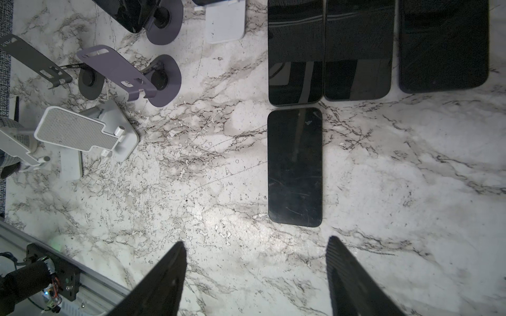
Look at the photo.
(1) Cropping steadily from the left border, which object starts losing pixels first: the dark phone @ x=132, y=12 or the black phone @ x=359, y=21?
Solution: the dark phone
(2) Does the black phone @ x=359, y=21 sit sideways between the dark phone @ x=132, y=12 and the image's right edge?
Solution: yes
